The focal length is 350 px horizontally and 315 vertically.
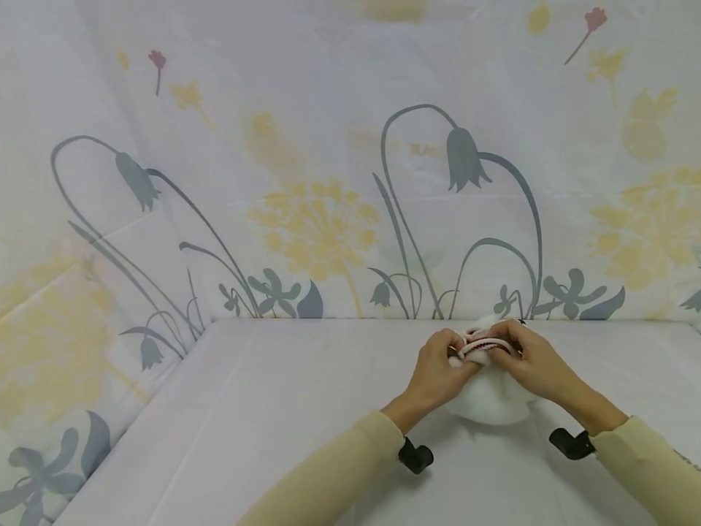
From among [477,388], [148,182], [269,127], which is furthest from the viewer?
[148,182]

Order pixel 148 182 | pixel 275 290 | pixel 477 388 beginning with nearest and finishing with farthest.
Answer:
pixel 477 388 < pixel 148 182 < pixel 275 290

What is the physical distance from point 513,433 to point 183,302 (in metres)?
0.676

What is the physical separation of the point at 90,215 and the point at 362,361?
52.2 cm

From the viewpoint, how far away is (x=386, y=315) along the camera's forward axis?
790 mm

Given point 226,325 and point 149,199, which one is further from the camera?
point 226,325

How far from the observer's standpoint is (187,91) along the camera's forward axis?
571 millimetres

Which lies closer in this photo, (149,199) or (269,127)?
(269,127)

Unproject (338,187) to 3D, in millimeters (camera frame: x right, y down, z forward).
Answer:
(-21, -147, 626)

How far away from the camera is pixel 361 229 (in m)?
0.664

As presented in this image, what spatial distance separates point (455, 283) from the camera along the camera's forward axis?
69.9cm

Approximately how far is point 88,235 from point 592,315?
918 millimetres

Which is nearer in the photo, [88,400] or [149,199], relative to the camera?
[88,400]

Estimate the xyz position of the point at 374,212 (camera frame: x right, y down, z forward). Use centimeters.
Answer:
(4.4, -10.1, 63.4)

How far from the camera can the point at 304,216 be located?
685 millimetres

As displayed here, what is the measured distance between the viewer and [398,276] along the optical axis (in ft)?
2.332

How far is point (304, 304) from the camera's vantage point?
0.817 metres

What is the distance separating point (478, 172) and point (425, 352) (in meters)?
0.328

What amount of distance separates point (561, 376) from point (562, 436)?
0.322ft

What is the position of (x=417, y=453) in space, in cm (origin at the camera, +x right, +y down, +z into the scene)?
(8.5, 26.6, 43.9)

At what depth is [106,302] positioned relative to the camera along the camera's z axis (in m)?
0.586

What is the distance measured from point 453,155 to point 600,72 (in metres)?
0.218

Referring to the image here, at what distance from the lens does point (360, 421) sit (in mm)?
424
